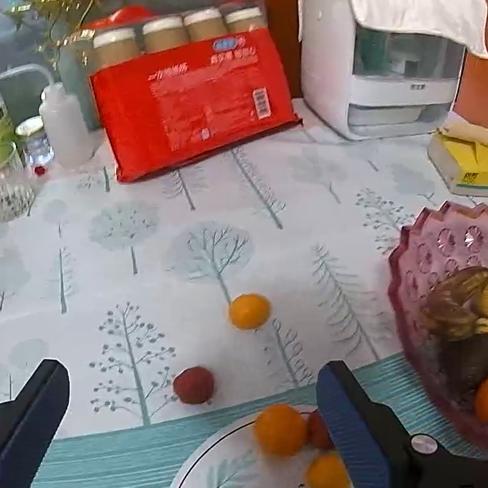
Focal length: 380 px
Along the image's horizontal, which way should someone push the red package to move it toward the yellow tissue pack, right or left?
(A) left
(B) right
B
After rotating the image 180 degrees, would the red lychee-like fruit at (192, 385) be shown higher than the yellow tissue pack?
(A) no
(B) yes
B
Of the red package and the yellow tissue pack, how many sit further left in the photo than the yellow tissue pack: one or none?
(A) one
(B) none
A
